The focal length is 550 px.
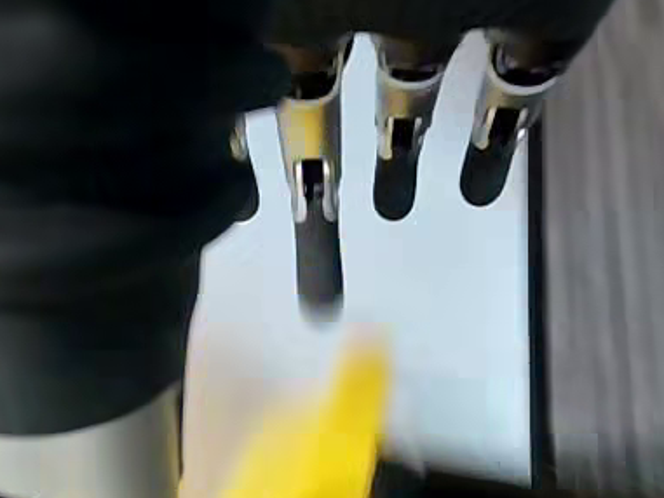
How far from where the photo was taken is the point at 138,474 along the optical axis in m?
0.070

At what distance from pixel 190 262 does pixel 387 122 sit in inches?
3.58

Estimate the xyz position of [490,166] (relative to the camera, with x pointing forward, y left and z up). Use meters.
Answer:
(0.167, -0.046, 0.023)

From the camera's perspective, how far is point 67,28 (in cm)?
5.1

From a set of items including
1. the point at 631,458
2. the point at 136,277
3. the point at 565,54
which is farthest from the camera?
the point at 631,458

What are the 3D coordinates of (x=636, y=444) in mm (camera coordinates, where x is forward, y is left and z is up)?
(554, -307, -198)

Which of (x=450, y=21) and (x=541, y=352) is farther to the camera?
(x=541, y=352)

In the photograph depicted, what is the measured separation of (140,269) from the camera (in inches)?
2.48

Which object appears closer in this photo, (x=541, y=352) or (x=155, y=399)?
(x=155, y=399)

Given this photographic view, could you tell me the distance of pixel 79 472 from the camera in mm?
66

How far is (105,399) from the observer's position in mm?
66

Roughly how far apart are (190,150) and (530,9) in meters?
0.050

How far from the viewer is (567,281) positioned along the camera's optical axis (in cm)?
68.0

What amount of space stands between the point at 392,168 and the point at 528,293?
0.593 m

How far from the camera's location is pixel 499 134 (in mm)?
155

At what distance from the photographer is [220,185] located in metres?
0.069

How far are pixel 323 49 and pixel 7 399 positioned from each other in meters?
0.066

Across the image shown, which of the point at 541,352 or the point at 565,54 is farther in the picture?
the point at 541,352

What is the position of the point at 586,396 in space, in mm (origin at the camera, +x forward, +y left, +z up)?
(605, -278, -162)

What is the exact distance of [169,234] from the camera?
63 mm

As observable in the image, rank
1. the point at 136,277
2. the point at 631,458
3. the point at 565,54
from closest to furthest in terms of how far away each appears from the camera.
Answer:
the point at 136,277 < the point at 565,54 < the point at 631,458

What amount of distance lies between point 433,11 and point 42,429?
2.84 inches

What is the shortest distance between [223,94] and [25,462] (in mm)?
51
